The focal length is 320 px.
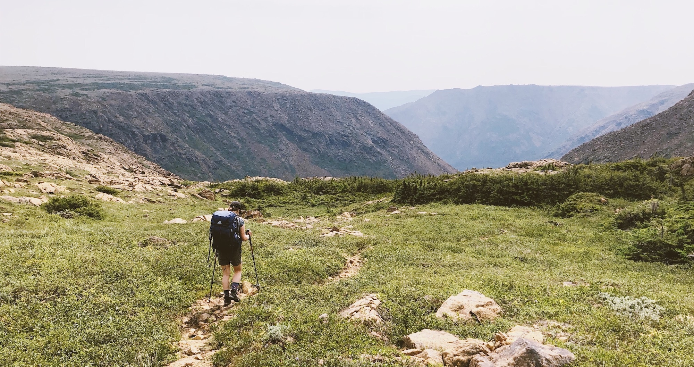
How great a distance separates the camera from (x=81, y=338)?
6.50 metres

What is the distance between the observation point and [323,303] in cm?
898

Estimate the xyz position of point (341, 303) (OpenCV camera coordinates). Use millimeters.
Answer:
(-143, 3422, 8992)

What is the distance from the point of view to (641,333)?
21.9 ft

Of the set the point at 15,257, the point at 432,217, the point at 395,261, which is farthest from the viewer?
the point at 432,217

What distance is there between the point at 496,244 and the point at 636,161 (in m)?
26.0

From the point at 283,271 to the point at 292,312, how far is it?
3787 mm

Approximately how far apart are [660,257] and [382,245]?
1213cm

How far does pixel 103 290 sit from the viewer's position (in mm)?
8602

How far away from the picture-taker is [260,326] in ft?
24.7

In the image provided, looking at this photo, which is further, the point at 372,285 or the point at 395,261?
the point at 395,261

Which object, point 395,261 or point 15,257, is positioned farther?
point 395,261

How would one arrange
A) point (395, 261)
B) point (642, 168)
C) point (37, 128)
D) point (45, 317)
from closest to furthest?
point (45, 317), point (395, 261), point (642, 168), point (37, 128)

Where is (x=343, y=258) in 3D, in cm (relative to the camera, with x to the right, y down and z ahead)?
(-15, 344, 1440)

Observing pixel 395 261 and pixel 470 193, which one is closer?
pixel 395 261

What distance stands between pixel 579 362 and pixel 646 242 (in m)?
13.4

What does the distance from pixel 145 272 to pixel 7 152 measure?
43.7 m

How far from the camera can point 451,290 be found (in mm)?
9680

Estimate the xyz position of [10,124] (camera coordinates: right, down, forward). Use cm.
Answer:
(-6088, -1062, 5716)

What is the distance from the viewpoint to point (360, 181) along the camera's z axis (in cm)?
4409

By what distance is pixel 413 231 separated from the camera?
66.3 ft

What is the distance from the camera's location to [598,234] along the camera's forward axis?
1828 centimetres

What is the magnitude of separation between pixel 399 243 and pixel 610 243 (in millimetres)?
10929
